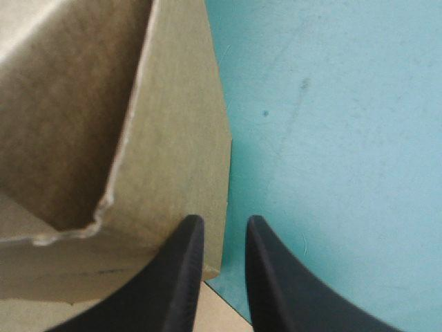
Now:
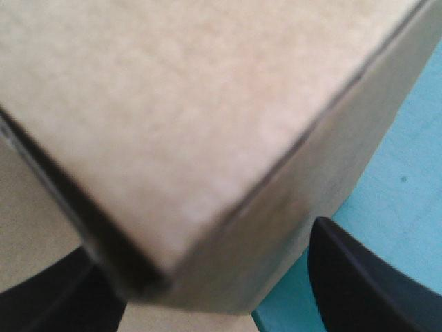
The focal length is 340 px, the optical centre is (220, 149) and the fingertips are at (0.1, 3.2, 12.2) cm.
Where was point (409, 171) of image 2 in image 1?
[268, 106]
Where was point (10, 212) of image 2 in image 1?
out of view
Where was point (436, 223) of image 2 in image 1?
[297, 137]
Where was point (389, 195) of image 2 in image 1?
[259, 129]
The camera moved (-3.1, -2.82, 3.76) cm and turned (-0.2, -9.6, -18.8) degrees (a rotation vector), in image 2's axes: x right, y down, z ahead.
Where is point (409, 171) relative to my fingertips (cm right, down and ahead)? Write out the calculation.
Match in image 1: (268, 106)
Lens distortion: small
Corrected for the turn = (268, 106) rotated by (0.2, 9.6, 18.8) degrees = (339, 131)
Disparity in x = 339 - 409 = -70 px
Pixels from centre = 339 - 220 = 119 px
Depth = (focal length · move right - pixels from centre · move ahead) / disparity = (340 · (-3.1) - 119 · 3.76) / (-70) = (-1054 - 447.44) / (-70) = -1501.44 / (-70) = 21.4 cm
Right of the camera ≈ 11.7 cm
Down from the camera ≈ 1.3 cm
From the fingertips = (right, down, depth) - fingertips = (11.7, 1.3, 21.4) - (0.1, 3.2, 12.2) = (11.6, -1.9, 9.2) cm
Between the fingers? no
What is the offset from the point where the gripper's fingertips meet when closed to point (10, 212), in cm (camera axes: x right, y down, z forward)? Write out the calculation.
Match in image 1: out of view, so can't triangulate
Estimated depth ≈ 29.2 cm
Right of the camera ≈ -17.8 cm
Down from the camera ≈ 5.3 cm
From the fingertips = (right, down, depth) - fingertips = (-17.8, 5.3, 29.2) - (0.1, 3.2, 12.2) = (-17.9, 2.1, 17.0) cm
Between the fingers? no
